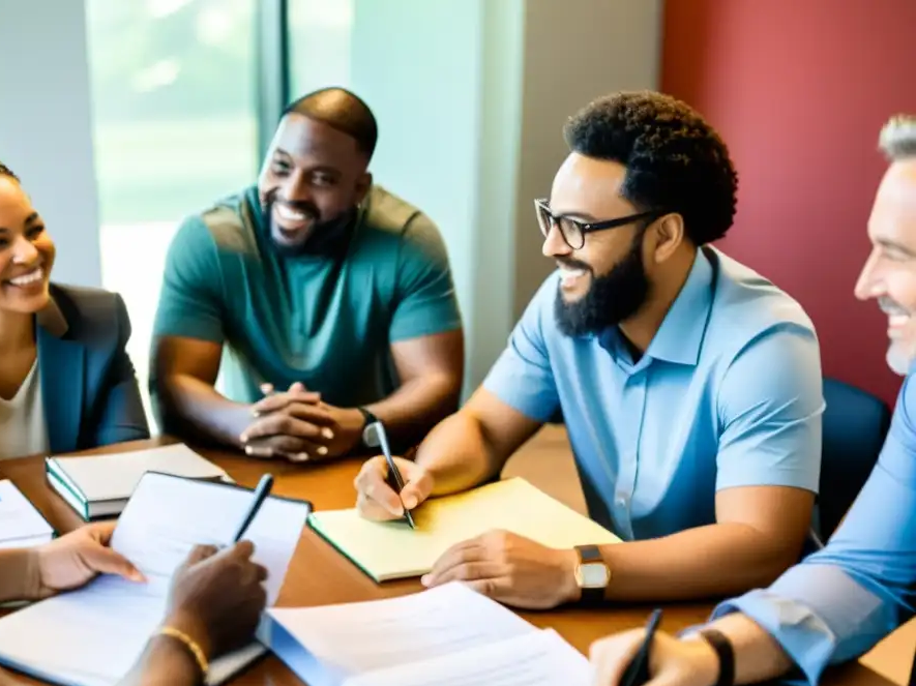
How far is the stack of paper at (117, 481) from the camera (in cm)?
184.7
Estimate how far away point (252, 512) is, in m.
1.29
